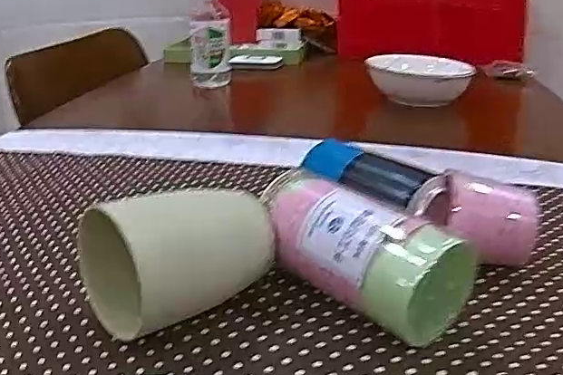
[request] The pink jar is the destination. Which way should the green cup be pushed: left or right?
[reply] right
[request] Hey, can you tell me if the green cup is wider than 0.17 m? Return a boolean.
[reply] false
